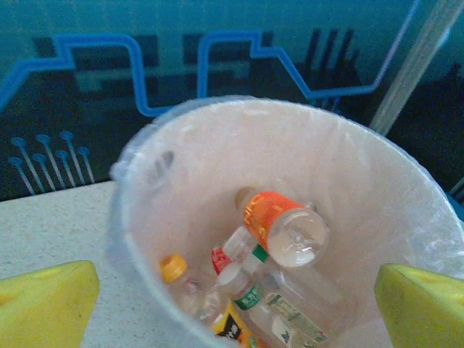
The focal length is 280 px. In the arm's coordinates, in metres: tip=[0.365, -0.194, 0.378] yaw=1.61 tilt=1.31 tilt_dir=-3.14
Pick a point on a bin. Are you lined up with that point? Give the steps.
Bin: pixel (179, 173)
Spot straight below the gripper: (216, 344)
Offset right in the picture ≈ -0.045 m
Offset up in the picture ≈ 0.177 m
Picture right, in the arm's axes = (cos(yaw), sin(yaw)) = (cos(1.61), sin(1.61)) = (-0.039, 0.999)
Picture up, in the arm's axes = (-sin(yaw), cos(yaw)) = (-0.999, -0.039)
Move = offset right * picture right + offset up * picture up = -0.045 * (-0.039, 0.999) + 0.177 * (-0.999, -0.039) = (-0.175, -0.052) m
New position = tip + move = (0.365, -0.194) + (-0.175, -0.052) = (0.190, -0.246) m
Distance to move = sqrt((-0.175)^2 + (-0.052)^2) = 0.183 m
Lined up (within 0.02 m)? 0.183 >= 0.02, so no
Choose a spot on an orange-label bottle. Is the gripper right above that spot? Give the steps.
Orange-label bottle: pixel (266, 206)
Spot straight below the gripper: (216, 344)
Offset right in the picture ≈ 0.047 m
Offset up in the picture ≈ 0.145 m
Picture right, in the arm's axes = (cos(yaw), sin(yaw)) = (cos(1.61), sin(1.61)) = (-0.039, 0.999)
Picture up, in the arm's axes = (-sin(yaw), cos(yaw)) = (-0.999, -0.039)
Move = offset right * picture right + offset up * picture up = 0.047 * (-0.039, 0.999) + 0.145 * (-0.999, -0.039) = (-0.147, 0.041) m
New position = tip + move = (0.365, -0.194) + (-0.147, 0.041) = (0.218, -0.153) m
Distance to move = sqrt((-0.147)^2 + 0.041^2) = 0.153 m
Lined up (within 0.02 m)? 0.153 >= 0.02, so no
